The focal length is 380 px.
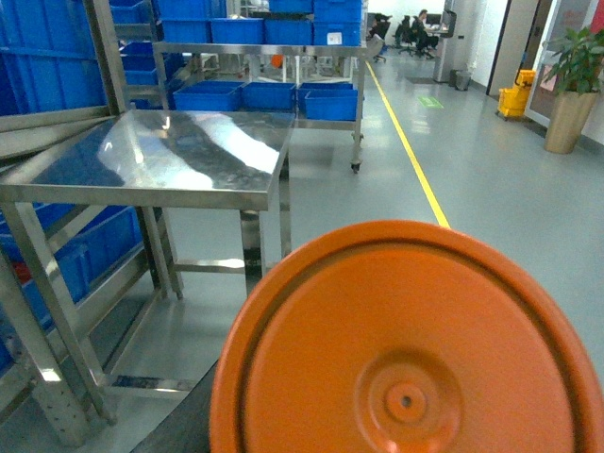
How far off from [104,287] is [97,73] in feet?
2.261

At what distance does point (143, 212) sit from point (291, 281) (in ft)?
4.682

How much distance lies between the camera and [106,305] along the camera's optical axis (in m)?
1.252

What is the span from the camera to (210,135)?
1.010 meters

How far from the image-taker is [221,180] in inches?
29.33

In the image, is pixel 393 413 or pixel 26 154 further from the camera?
pixel 26 154

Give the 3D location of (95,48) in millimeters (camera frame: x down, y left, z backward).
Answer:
(-555, 630, -1112)

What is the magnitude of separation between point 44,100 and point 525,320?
122.6 centimetres

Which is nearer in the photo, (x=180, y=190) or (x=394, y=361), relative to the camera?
(x=394, y=361)

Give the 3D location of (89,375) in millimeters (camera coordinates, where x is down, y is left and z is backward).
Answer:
(373, 586, -1004)

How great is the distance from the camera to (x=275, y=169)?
2.660 feet

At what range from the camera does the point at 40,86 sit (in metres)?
0.968

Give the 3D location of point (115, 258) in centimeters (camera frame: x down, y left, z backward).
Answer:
(8.5, 72.2, -141.1)

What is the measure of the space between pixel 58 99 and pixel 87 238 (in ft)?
1.408

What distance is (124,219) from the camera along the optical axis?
4.771ft

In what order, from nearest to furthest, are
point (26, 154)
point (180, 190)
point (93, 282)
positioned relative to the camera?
point (180, 190), point (26, 154), point (93, 282)

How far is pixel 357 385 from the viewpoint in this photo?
8.7 cm

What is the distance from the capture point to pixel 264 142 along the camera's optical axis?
3.147ft

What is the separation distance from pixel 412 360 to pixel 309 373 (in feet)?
0.079

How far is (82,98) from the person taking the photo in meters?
1.130

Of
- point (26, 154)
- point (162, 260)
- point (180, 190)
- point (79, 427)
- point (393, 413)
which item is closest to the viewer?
point (393, 413)

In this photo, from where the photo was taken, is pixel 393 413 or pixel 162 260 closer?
pixel 393 413

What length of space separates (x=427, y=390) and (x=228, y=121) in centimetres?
115.5
